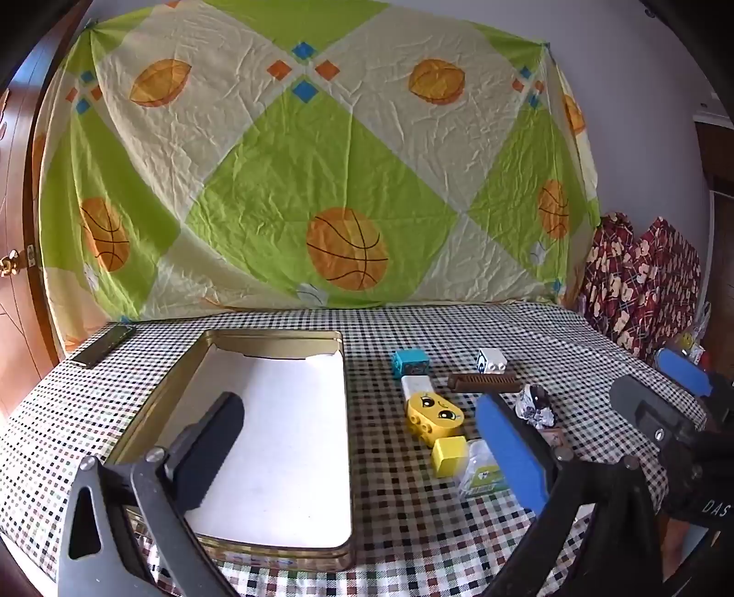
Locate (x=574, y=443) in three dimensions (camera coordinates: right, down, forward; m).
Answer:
(0.240, 0.145, 0.219)

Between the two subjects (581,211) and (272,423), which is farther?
(581,211)

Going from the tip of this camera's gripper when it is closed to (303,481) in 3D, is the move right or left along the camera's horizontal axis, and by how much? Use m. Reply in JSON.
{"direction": "left", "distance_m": 0.046}

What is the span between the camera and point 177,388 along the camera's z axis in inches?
10.45

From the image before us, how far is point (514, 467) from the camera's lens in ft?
0.236

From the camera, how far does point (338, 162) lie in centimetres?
44.5

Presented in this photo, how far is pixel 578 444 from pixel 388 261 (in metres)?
0.444

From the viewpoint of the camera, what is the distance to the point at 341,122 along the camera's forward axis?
16.46 inches

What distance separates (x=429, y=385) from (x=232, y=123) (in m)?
0.521

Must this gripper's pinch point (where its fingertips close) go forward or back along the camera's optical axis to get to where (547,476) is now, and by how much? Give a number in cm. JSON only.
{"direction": "back", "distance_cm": 7.5}

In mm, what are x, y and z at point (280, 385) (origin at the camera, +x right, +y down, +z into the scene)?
(-96, 87, 326)

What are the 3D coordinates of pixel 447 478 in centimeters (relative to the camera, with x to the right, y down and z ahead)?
(7.8, 14.5, 20.9)

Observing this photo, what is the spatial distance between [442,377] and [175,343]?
440mm

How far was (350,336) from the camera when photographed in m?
0.470

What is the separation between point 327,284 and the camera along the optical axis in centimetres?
53.1

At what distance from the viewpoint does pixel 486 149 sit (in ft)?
1.593

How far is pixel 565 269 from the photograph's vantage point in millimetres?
613

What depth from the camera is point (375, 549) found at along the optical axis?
0.483 feet

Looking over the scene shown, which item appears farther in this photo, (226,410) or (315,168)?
(315,168)

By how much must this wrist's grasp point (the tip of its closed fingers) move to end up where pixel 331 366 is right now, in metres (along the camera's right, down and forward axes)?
(-0.036, 0.033, 0.232)

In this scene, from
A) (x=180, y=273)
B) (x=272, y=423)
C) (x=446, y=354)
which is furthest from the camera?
(x=180, y=273)

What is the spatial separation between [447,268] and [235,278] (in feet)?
1.415

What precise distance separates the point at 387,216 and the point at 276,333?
0.969 ft

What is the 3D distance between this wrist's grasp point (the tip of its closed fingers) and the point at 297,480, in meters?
0.135

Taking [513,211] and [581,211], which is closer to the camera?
[513,211]

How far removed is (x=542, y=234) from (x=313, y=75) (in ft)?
2.075

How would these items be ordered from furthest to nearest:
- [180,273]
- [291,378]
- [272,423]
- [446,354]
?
1. [180,273]
2. [446,354]
3. [291,378]
4. [272,423]
